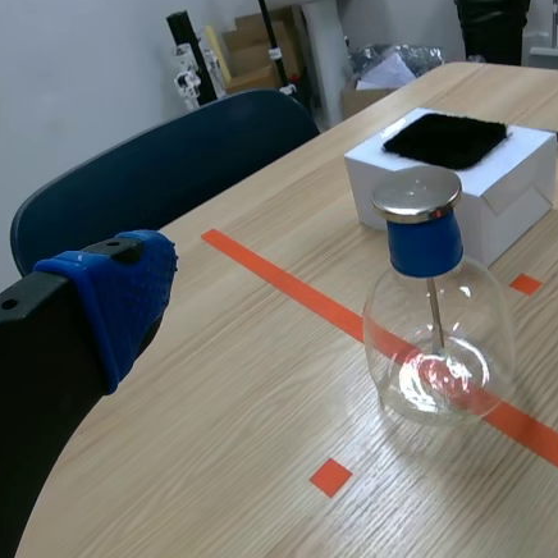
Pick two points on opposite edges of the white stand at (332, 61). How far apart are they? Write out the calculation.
Actual size ~ 16.6 cm
Endpoints: (315, 65), (349, 58)
Apparent size = sqrt((349 - 315)**2 + (65 - 58)**2) = 35 px
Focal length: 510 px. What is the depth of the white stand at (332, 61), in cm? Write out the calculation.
Depth = focal length * actual size / apparent size = 510 * 16.6 / 35 = 241.9 cm
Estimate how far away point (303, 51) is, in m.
2.49
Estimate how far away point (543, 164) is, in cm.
43.4
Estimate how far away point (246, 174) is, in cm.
71.4
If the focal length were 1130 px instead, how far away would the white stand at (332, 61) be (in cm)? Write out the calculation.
Depth = focal length * actual size / apparent size = 1130 * 16.6 / 35 = 535.9 cm
